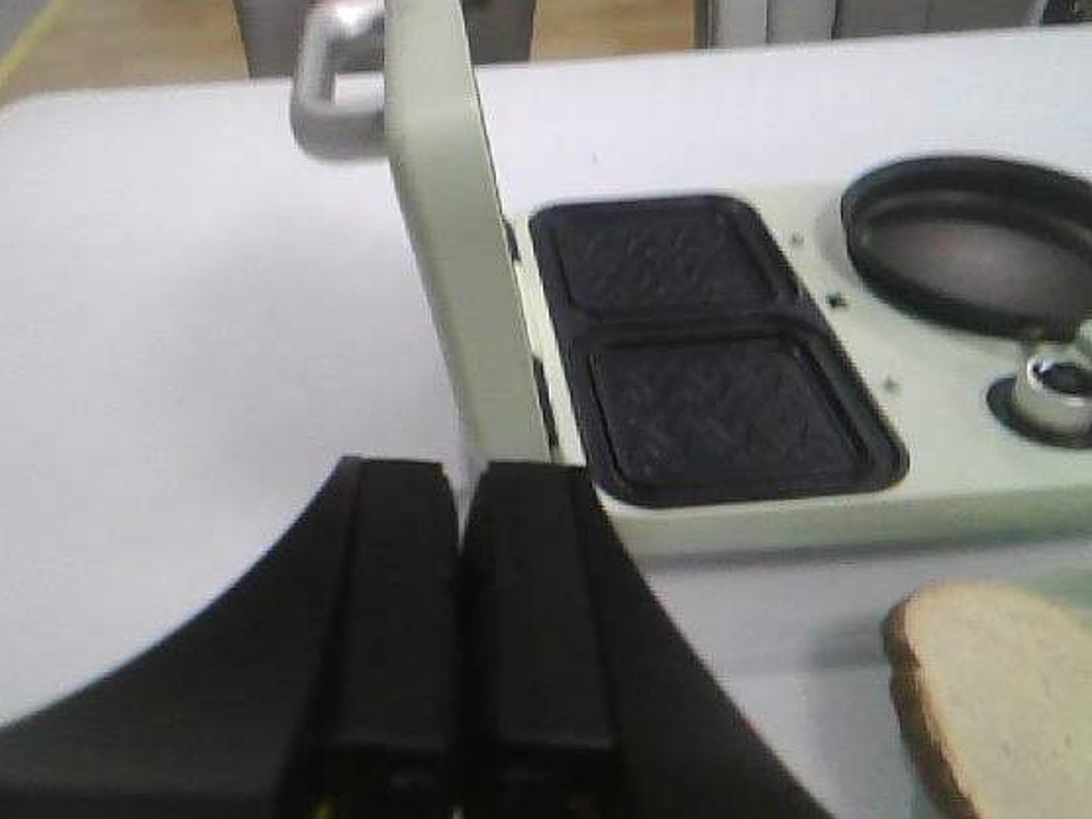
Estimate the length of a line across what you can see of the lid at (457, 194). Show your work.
Physical span ~ 3.0 cm
Opposite edges: (403, 205), (497, 186)
Span in the image = sqrt((497 - 403)**2 + (205 - 186)**2) = 96 px
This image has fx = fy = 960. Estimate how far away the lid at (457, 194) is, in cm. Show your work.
Depth = focal length * physical span / span in the image = 960 * 3.0 / 96 = 30.0 cm
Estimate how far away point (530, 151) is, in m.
0.780
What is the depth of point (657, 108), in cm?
83.2
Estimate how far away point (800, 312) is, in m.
0.502
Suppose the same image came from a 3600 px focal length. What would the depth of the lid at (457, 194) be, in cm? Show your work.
Depth = focal length * physical span / span in the image = 3600 * 3.0 / 96 = 112.5 cm
